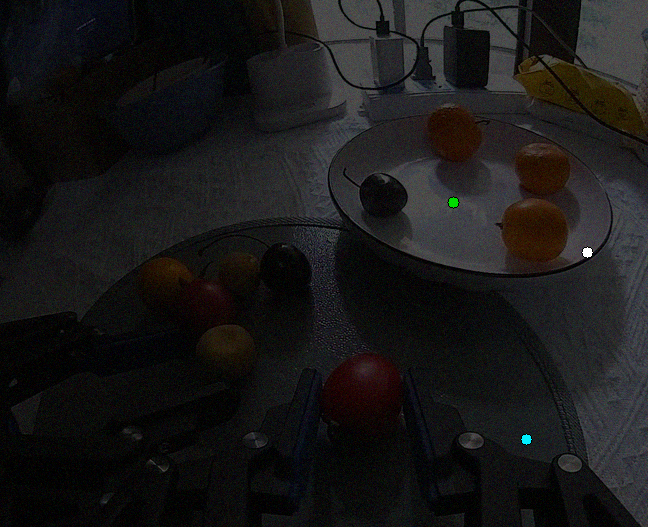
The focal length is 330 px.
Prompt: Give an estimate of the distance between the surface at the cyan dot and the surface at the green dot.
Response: approximately 145 mm

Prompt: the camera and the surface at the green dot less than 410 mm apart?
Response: yes

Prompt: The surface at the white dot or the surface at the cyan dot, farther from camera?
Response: the surface at the white dot

